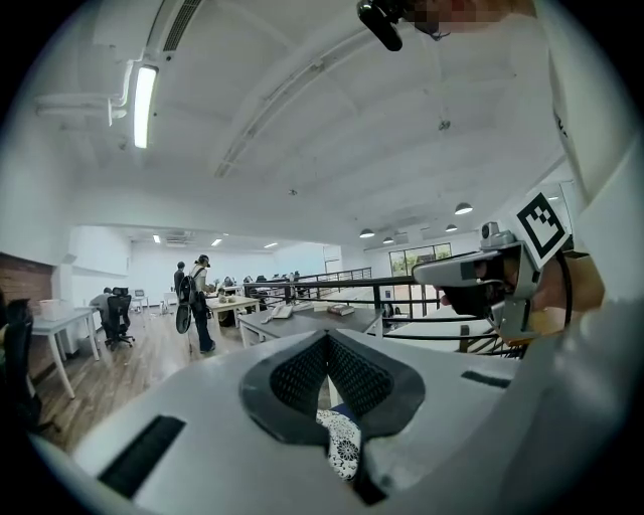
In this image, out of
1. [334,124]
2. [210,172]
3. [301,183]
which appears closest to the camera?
[334,124]

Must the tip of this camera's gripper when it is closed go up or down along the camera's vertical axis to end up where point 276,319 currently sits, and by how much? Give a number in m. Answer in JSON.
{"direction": "down", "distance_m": 0.532}

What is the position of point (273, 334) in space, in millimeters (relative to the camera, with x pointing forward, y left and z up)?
(968, 353, -550)

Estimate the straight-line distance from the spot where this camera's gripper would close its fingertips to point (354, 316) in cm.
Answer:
122.9

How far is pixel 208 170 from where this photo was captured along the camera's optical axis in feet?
8.456

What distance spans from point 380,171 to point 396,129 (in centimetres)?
137.4

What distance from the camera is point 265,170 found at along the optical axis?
3.207m

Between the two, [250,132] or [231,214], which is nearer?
[250,132]

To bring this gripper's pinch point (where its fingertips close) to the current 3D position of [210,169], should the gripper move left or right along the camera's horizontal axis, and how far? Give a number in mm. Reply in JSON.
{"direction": "left", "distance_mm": 2441}

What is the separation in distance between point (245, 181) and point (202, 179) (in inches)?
40.71

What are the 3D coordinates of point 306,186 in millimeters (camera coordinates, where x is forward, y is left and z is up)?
(4143, 497, 2013)

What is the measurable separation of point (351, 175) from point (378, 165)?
0.758 metres

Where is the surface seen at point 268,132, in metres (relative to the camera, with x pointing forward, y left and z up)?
(2.154, 0.978, 2.191)

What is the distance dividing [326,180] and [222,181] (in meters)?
2.634

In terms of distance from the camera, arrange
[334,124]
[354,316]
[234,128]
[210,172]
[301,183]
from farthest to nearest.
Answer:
[301,183], [210,172], [334,124], [234,128], [354,316]

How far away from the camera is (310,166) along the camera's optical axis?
10.847 ft

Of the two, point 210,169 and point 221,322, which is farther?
point 221,322

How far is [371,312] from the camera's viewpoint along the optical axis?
128.3cm

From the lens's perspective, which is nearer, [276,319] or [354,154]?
[276,319]

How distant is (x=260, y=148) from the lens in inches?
98.00

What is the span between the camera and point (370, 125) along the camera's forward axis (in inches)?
85.73

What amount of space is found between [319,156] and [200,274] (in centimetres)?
328.0

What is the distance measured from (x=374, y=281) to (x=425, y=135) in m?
3.233

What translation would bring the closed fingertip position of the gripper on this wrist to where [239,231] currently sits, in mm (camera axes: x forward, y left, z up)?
(3115, 1935, 615)

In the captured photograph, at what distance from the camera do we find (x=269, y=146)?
248.9cm

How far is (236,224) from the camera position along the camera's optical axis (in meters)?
3.183

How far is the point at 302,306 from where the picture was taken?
167.3 cm
